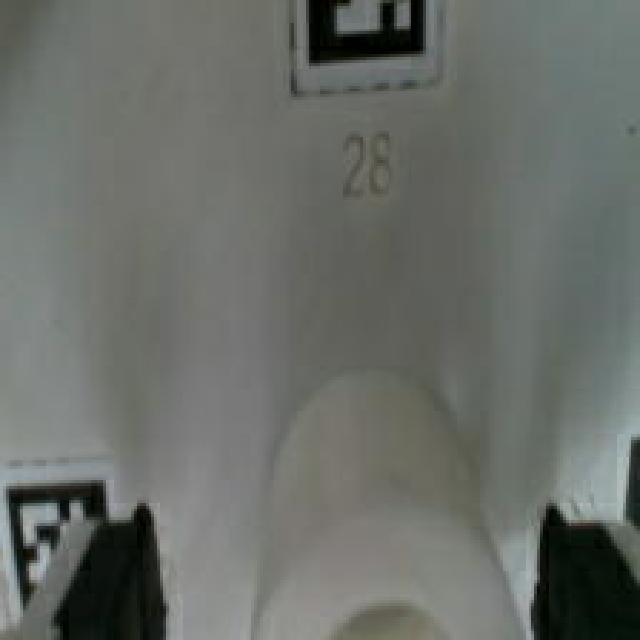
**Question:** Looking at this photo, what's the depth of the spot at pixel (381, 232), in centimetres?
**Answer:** Depth: 9.9 centimetres.

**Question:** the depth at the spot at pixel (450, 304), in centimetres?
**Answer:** Around 10.2 centimetres.

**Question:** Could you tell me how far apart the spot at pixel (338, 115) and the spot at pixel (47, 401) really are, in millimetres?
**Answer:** About 76 millimetres.

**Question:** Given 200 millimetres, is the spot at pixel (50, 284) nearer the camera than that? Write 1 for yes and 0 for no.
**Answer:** 1

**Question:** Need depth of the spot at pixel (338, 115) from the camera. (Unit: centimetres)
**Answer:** The spot at pixel (338, 115) sits about 9.4 centimetres away.

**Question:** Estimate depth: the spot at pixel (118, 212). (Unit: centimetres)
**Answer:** It's 9.8 centimetres away.

